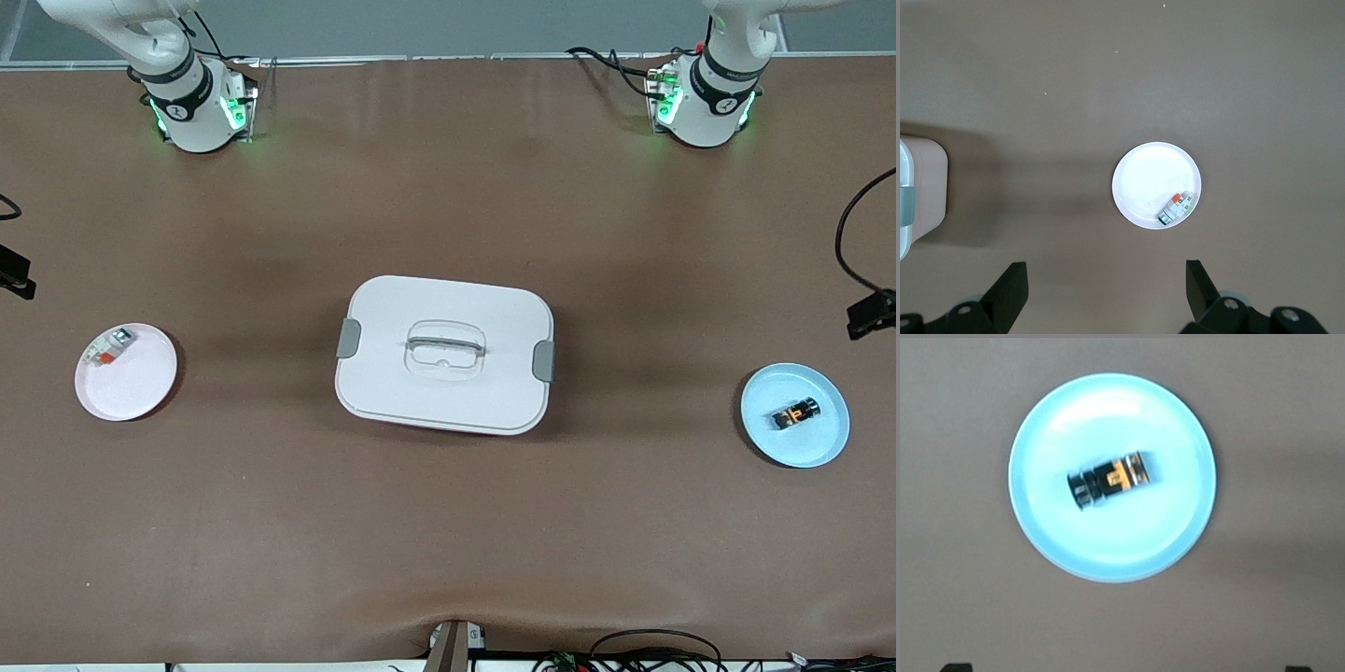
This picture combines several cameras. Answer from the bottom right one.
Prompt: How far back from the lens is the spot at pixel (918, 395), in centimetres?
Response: The distance between the lens and the spot at pixel (918, 395) is 49.4 cm.

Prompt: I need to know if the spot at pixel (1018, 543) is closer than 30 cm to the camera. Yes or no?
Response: No.

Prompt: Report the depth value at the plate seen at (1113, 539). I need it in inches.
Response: The plate seen at (1113, 539) is at a depth of 19.3 in.

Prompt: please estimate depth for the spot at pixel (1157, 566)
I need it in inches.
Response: From the lens, the spot at pixel (1157, 566) is about 19.0 in away.

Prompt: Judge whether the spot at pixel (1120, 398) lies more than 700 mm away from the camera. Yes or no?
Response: No.

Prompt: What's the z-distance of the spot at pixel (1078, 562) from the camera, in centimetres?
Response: Measured from the camera, the spot at pixel (1078, 562) is 49.2 cm away.

